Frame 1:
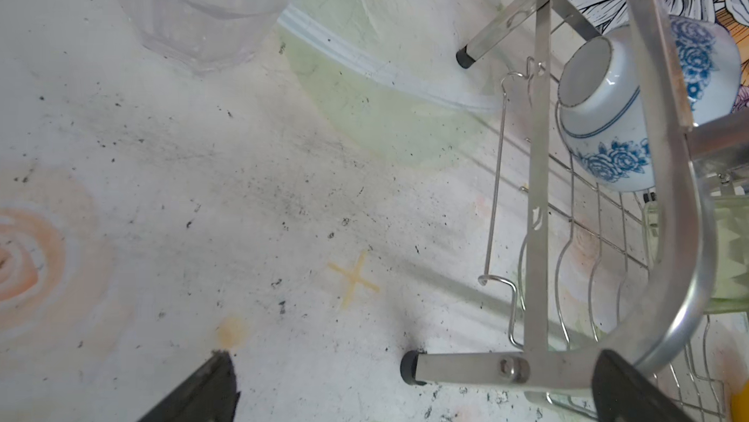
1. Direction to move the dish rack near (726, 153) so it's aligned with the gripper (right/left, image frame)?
left
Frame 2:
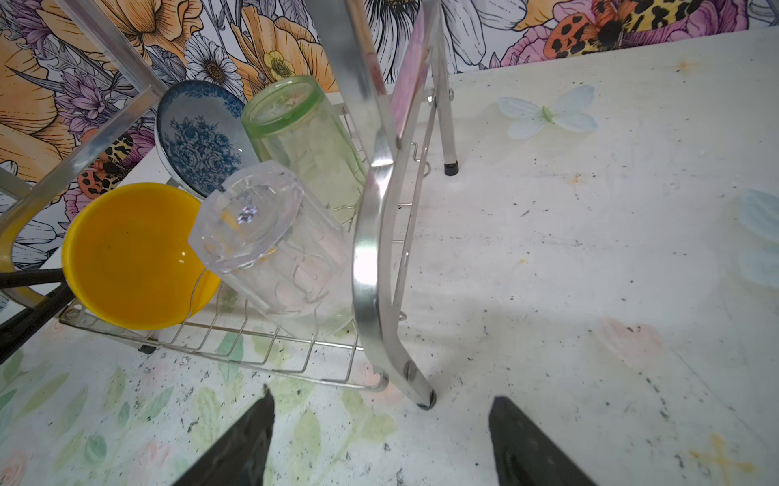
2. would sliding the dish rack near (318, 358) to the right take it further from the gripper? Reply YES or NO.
NO
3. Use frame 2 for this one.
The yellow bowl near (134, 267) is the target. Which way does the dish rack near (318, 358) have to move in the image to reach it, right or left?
left
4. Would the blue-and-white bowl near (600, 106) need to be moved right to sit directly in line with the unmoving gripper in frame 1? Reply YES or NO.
NO
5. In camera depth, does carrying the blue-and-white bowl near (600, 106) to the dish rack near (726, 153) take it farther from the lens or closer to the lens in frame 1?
closer
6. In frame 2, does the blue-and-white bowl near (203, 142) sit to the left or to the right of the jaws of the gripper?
left
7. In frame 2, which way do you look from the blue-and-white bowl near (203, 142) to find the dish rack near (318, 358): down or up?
down
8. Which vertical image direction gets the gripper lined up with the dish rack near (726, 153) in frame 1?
up
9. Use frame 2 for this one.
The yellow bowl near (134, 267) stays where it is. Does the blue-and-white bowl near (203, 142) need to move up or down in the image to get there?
down
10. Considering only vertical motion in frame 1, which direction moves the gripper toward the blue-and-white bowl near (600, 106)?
up
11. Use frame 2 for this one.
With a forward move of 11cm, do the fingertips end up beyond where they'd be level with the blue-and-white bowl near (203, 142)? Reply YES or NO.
NO
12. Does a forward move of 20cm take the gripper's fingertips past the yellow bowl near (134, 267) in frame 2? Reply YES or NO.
YES
